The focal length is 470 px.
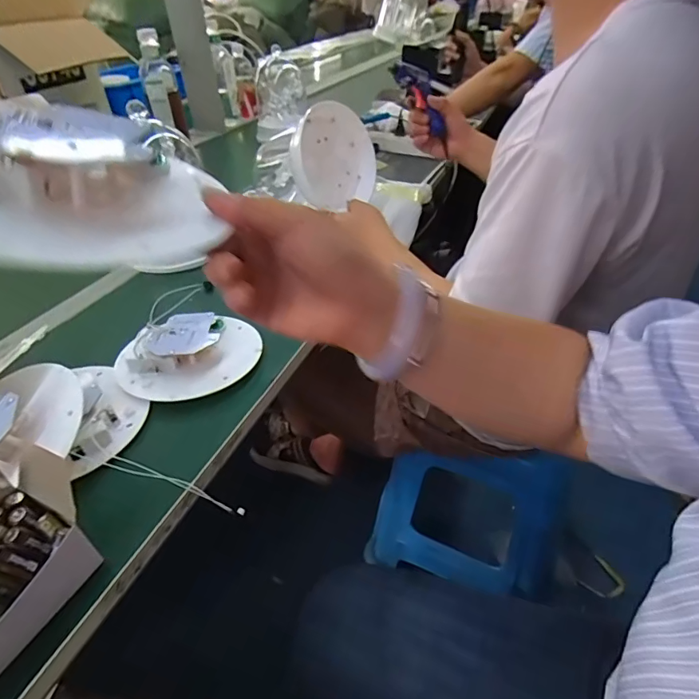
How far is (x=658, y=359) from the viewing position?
262 millimetres

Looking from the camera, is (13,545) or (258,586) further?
(258,586)

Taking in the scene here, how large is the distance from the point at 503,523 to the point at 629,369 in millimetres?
925

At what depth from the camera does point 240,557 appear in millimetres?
1054

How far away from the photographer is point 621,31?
0.37 m

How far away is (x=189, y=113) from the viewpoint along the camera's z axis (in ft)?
4.09

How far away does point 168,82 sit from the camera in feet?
3.34

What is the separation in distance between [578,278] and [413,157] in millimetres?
671

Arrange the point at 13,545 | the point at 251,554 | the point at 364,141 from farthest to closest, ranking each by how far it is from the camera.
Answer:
the point at 251,554
the point at 364,141
the point at 13,545

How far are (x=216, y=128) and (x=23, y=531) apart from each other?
119.1 centimetres

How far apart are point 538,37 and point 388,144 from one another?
0.41m

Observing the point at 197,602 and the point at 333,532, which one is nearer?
the point at 197,602

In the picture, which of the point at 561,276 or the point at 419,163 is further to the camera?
the point at 419,163

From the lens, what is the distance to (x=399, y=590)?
1.558 ft

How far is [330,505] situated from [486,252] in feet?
2.74

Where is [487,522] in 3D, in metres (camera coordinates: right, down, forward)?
(0.318, 0.397, 1.069)

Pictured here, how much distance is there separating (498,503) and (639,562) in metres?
0.31

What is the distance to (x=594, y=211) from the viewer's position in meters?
0.38

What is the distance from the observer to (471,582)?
35.77 inches

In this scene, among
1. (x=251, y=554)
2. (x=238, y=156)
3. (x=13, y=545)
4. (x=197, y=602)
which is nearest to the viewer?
(x=13, y=545)

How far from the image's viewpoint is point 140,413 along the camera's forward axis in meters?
0.44

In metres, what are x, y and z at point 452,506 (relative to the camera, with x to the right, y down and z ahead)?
(0.238, 0.364, 1.080)

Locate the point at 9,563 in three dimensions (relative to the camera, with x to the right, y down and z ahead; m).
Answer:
(-0.218, 0.137, 0.298)
